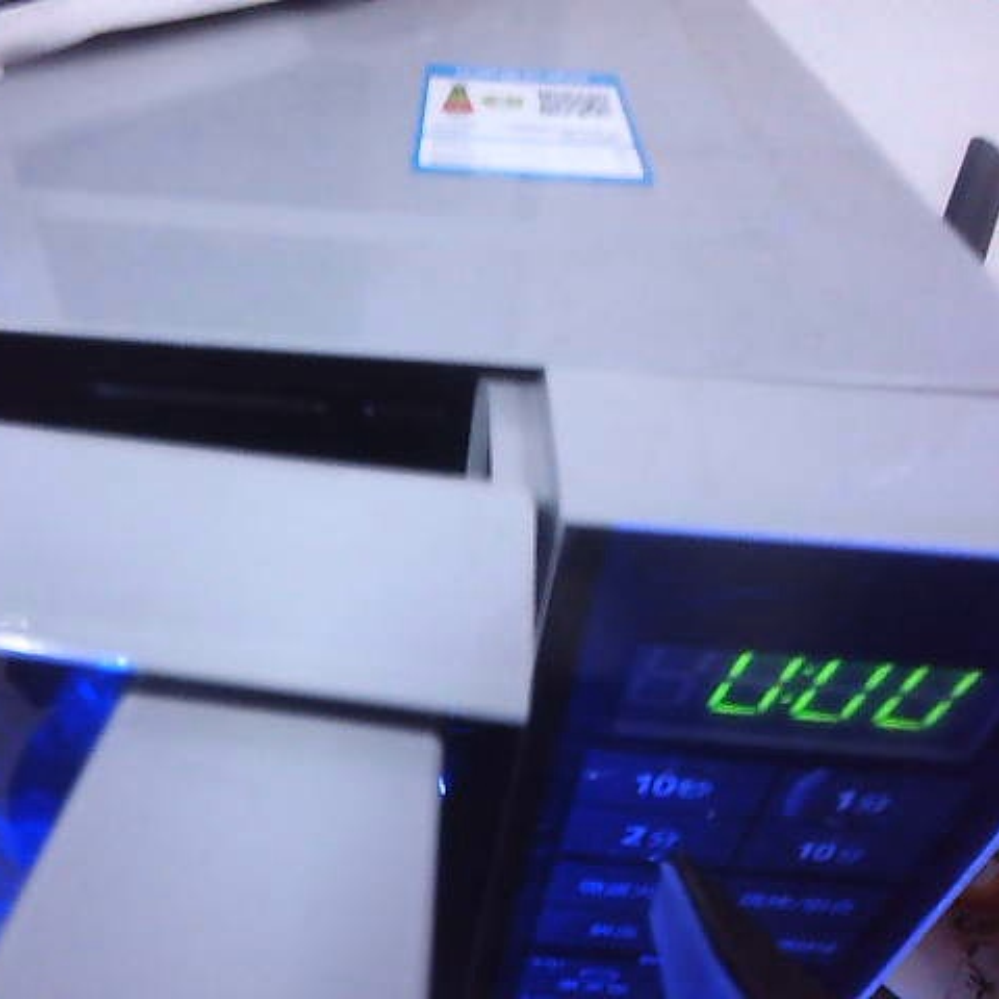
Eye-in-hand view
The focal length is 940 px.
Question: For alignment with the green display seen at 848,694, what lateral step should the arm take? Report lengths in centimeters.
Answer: Right by 6.9 centimeters.

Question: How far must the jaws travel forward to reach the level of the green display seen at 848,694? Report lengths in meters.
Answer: 0.031 meters.

